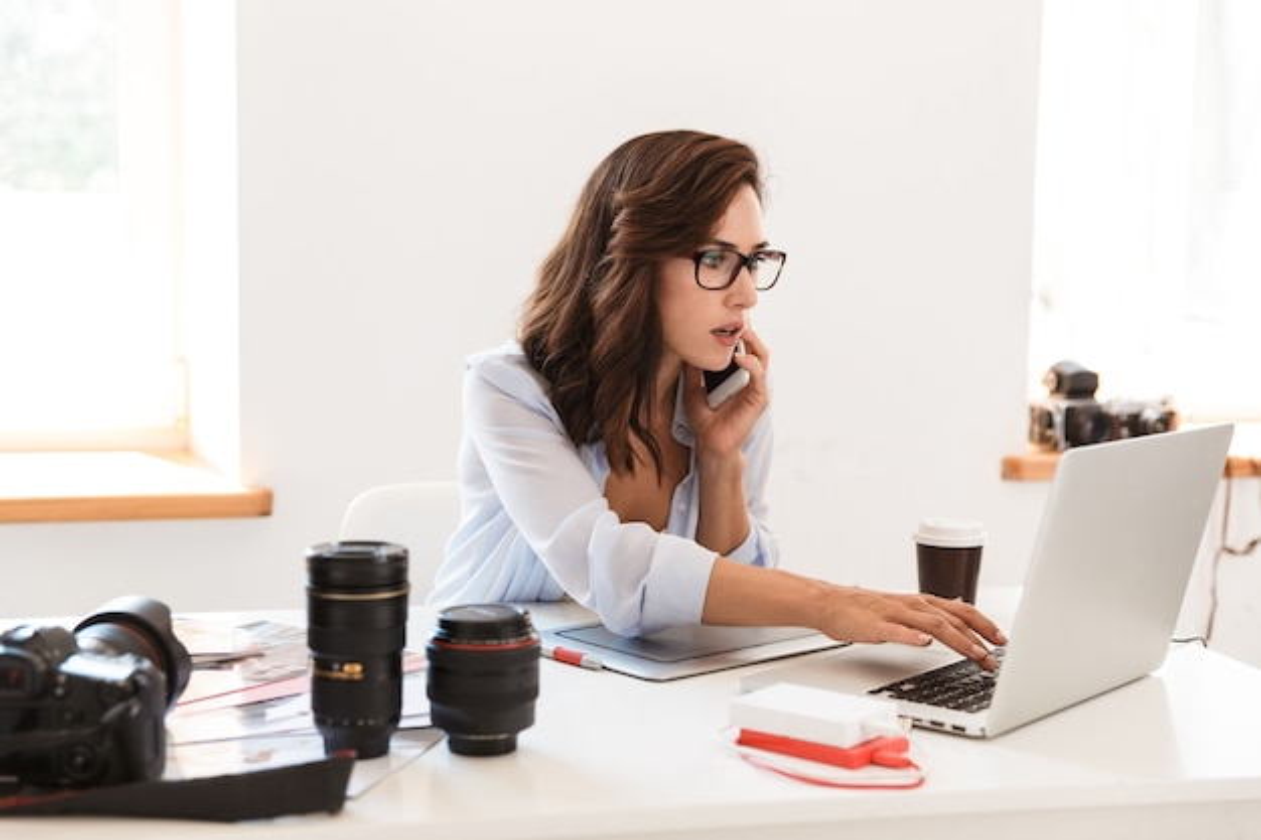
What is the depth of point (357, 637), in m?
1.192
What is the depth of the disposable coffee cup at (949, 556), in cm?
176.8
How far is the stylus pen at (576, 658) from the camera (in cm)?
153.9
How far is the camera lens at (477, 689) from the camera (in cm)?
121.9
